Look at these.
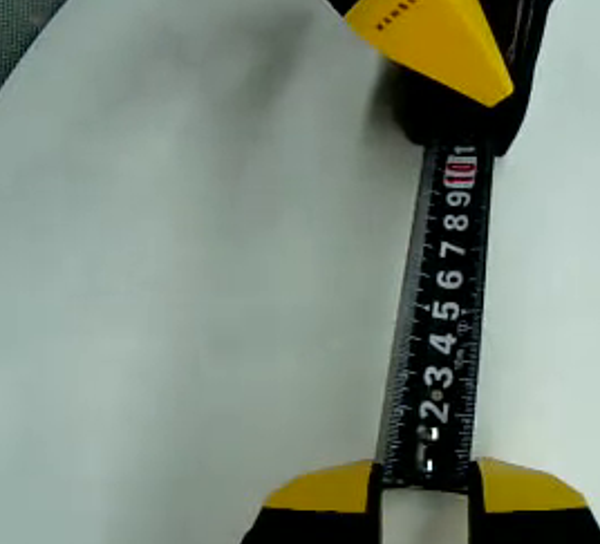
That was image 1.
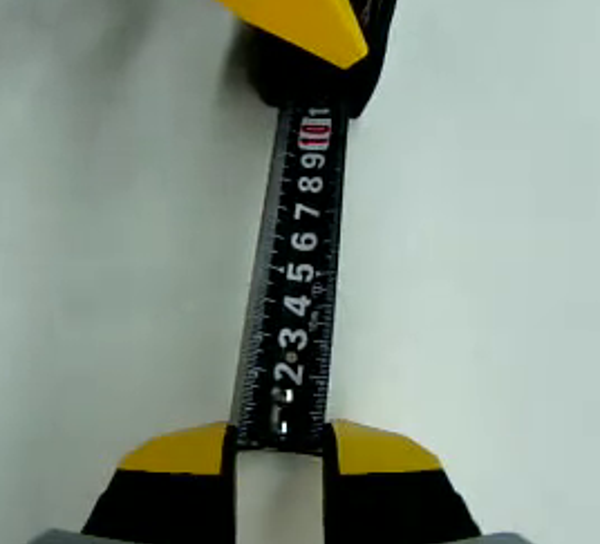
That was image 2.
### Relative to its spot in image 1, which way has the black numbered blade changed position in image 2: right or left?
left

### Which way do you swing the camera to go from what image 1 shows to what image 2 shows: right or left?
right

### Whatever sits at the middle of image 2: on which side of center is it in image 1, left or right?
right

